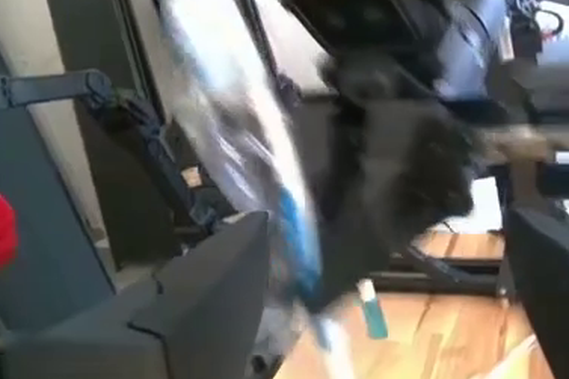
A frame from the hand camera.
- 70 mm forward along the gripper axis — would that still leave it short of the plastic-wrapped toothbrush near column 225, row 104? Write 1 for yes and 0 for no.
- 0
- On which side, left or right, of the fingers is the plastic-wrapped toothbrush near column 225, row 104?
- left
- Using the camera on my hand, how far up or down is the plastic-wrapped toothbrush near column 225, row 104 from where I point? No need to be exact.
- up by 15 mm
